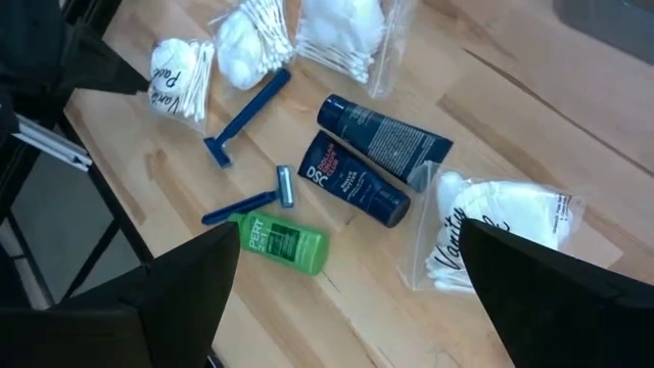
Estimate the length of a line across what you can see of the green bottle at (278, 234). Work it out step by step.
True span ≈ 3.4 cm
Endpoints: (271, 258), (283, 220)
Span in the image = sqrt((283 - 271)^2 + (258 - 220)^2) = 40 px
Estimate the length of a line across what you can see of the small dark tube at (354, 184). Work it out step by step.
True span ≈ 3.3 cm
Endpoints: (345, 201), (366, 164)
Span in the image = sqrt((366 - 345)^2 + (201 - 164)^2) = 43 px
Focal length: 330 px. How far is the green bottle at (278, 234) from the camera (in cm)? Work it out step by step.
Depth = focal length * true span / span in the image = 330 * 3.4 / 40 = 28.1 cm
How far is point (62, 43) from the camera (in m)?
0.244
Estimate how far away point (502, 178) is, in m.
0.236
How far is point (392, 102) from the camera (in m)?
0.273
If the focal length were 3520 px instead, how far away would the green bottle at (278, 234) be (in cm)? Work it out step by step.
Depth = focal length * true span / span in the image = 3520 * 3.4 / 40 = 299.2 cm
